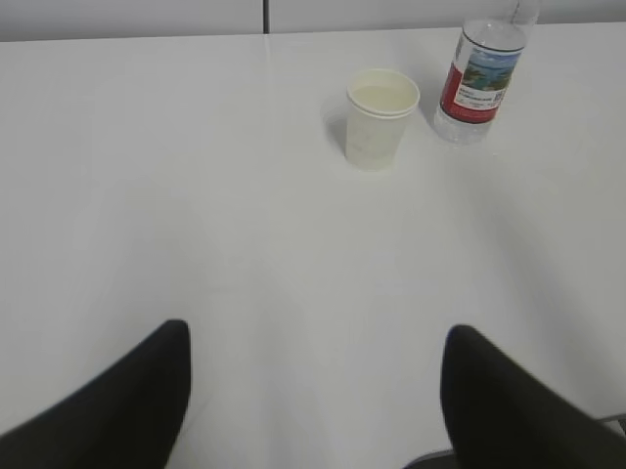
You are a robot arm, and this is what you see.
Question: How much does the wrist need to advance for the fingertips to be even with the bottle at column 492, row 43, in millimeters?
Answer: About 382 mm, forward only.

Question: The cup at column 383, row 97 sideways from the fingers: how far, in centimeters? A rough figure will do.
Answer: From here, 7 cm to the right.

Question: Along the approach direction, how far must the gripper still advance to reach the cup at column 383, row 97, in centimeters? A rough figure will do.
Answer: Something like 39 cm.

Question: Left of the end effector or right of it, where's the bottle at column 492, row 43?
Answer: From what I can see, right.

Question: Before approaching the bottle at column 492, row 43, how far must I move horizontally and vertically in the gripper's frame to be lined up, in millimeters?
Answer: Shift 163 mm to the right and 63 mm up.

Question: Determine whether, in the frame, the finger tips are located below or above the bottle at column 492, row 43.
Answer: In the frame, the finger tips are below the bottle at column 492, row 43.

